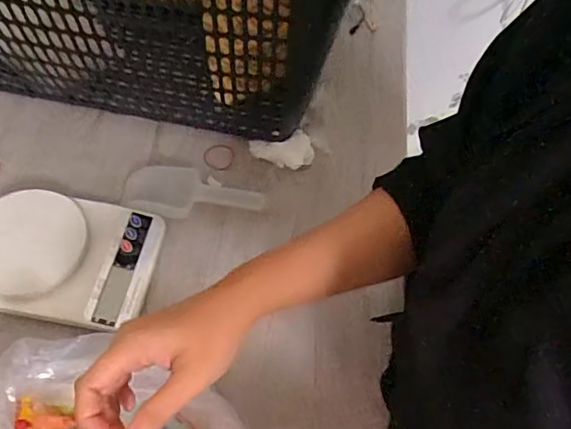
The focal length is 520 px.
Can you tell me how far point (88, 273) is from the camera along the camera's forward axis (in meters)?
0.502

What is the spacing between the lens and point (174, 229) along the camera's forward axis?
539mm

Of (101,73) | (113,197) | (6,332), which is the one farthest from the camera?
(113,197)

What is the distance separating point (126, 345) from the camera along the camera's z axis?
297 mm

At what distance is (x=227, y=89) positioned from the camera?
1.739 feet

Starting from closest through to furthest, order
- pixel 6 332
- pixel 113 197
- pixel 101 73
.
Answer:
pixel 6 332 → pixel 101 73 → pixel 113 197

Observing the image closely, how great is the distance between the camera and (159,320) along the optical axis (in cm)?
30.7

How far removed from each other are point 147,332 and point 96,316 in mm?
208

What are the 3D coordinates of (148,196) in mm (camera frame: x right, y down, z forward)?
(-144, -19, 541)

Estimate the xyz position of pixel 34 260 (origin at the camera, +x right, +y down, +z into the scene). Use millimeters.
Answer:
(-243, 44, 495)

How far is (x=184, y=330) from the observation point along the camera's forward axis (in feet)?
0.997

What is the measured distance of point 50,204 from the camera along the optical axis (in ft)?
1.708

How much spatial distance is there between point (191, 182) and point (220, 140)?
95 mm

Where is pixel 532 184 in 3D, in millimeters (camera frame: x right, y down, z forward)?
(173, -21, 369)

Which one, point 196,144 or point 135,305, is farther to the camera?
point 196,144

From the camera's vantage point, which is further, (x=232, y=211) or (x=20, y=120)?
(x=20, y=120)

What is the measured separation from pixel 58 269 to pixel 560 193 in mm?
435

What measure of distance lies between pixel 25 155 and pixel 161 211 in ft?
0.612

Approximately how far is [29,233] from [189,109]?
0.768ft

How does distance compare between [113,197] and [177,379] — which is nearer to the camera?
[177,379]

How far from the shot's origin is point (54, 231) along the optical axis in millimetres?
512

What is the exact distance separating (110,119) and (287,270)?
14.91 inches

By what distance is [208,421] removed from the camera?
377mm
